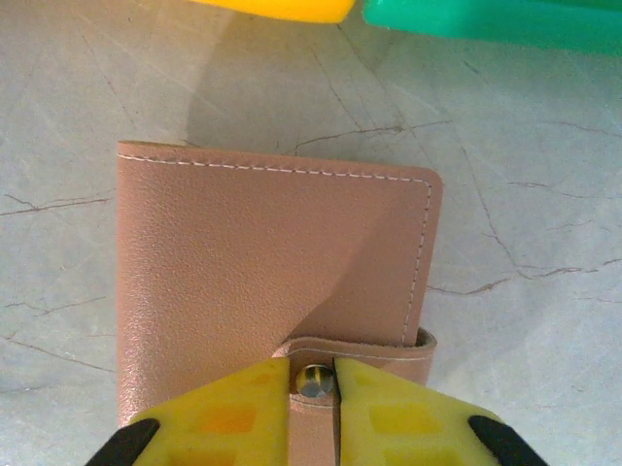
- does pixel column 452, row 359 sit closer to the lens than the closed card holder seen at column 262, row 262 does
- No.
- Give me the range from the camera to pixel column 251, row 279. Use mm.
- 85 mm.
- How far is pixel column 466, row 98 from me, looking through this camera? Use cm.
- 9.8 cm.
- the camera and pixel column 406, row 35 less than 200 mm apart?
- Yes.
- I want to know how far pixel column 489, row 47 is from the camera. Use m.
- 0.095 m.
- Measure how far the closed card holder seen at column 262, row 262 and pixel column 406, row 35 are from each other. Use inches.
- 2.6 in.
